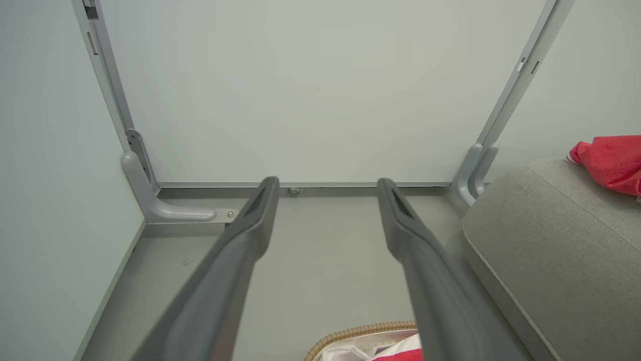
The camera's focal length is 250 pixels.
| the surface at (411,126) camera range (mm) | 705 |
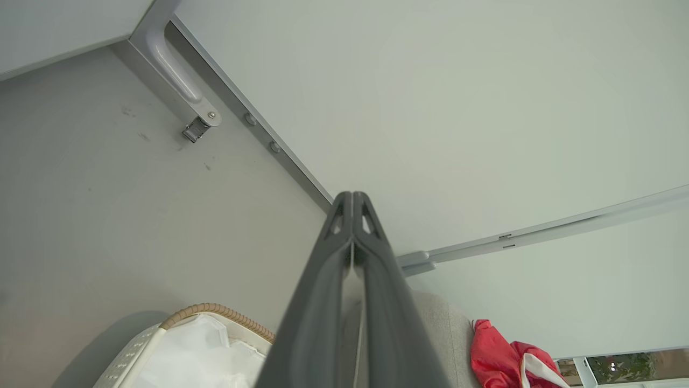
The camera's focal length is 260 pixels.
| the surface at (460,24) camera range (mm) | 475 |
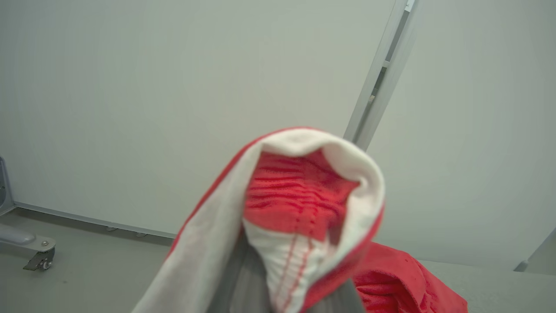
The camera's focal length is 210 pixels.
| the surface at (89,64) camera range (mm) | 509 |
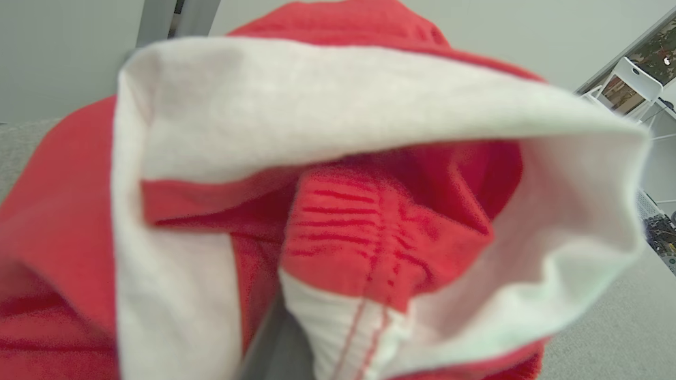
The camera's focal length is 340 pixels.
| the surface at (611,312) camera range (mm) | 354 |
